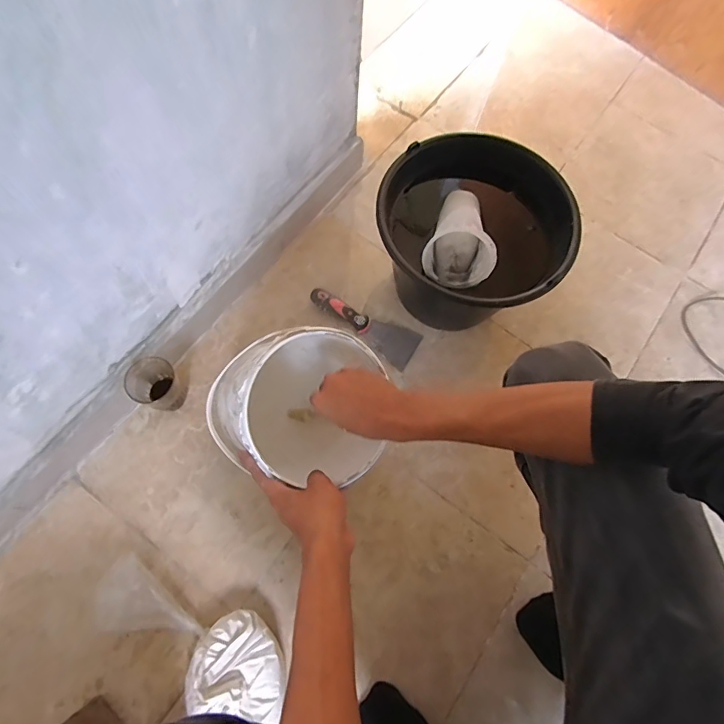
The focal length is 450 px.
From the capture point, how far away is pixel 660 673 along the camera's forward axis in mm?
367

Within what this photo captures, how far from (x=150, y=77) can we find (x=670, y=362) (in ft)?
2.737

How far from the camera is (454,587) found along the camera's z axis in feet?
2.099

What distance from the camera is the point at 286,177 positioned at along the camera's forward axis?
69.4 cm

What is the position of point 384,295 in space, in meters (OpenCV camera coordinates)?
(0.038, -0.113, 0.772)

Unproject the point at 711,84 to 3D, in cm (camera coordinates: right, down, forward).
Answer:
(72.6, -57.6, 94.1)

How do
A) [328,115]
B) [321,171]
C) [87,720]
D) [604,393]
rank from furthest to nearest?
[321,171] → [328,115] → [87,720] → [604,393]

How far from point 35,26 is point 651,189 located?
0.945 meters

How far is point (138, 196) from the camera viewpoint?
0.481 m

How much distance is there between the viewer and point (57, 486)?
2.081 ft

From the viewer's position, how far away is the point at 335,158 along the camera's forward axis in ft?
2.562

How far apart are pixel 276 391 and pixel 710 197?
0.868 meters

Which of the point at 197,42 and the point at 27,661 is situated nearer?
the point at 197,42

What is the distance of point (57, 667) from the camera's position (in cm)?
56.3

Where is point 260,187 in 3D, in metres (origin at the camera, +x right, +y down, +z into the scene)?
(-0.146, -0.253, 0.655)

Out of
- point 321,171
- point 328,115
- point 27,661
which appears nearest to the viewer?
point 27,661

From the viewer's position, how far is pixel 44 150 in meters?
0.371

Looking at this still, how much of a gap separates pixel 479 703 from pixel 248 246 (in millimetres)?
726

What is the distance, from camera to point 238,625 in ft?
1.873

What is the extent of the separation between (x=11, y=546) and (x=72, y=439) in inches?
6.61

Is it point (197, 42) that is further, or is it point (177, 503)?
point (177, 503)

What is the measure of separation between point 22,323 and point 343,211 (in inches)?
21.75

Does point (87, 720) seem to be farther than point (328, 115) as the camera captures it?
No
